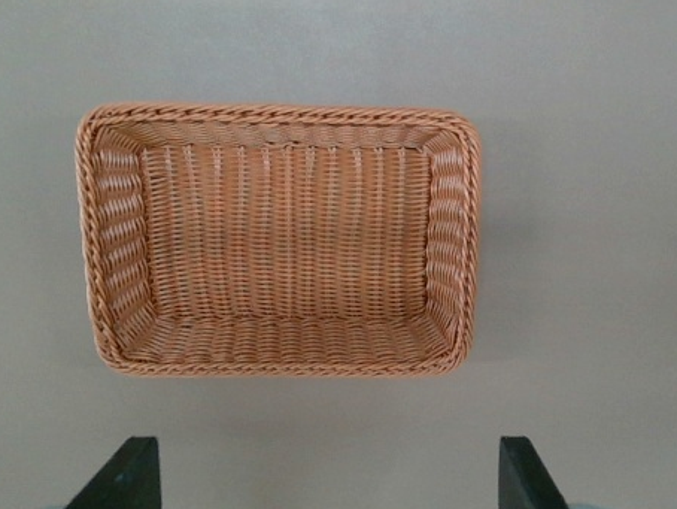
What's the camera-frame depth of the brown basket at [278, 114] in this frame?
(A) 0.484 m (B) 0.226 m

A

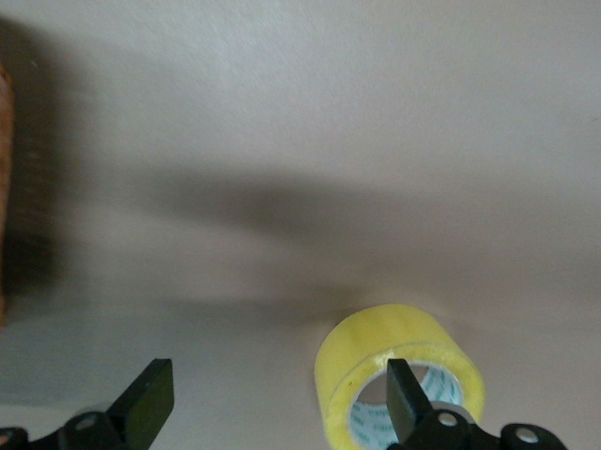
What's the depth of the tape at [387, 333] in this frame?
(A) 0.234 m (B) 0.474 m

A

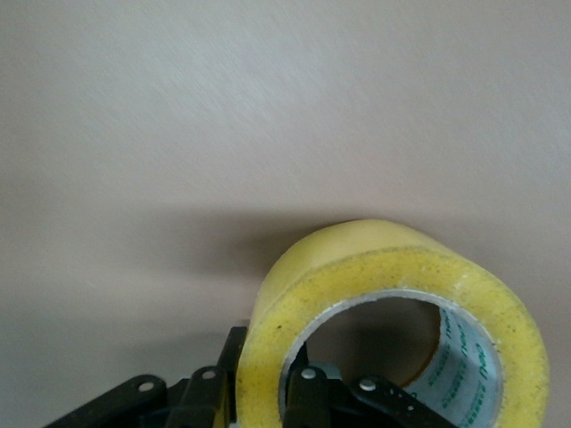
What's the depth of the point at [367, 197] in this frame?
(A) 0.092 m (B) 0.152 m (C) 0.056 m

B

